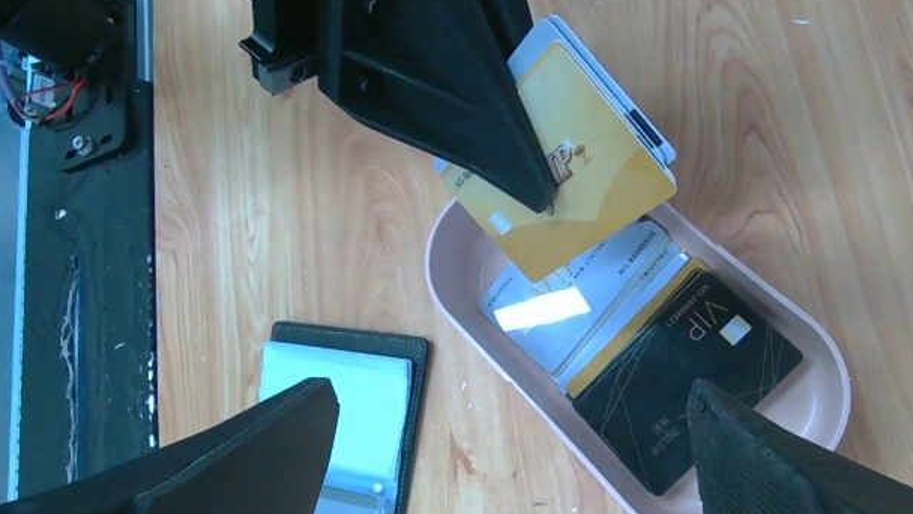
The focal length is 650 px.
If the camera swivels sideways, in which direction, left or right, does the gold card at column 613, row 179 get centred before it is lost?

right

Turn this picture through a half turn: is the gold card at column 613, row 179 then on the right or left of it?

left

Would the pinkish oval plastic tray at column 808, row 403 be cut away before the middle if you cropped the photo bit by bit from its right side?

yes

